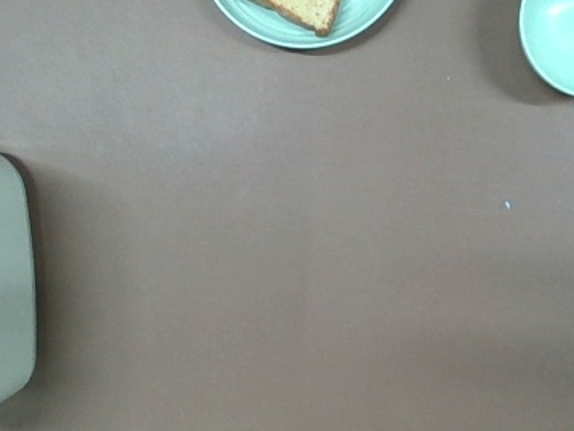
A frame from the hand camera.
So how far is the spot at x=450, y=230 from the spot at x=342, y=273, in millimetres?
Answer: 112mm
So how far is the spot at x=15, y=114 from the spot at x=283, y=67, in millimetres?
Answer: 269mm
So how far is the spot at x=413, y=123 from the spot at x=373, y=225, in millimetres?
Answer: 105mm
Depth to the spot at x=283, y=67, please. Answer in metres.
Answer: 0.599m
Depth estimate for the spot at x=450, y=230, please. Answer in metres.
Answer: 0.592m
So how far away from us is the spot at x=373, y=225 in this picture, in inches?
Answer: 23.6in
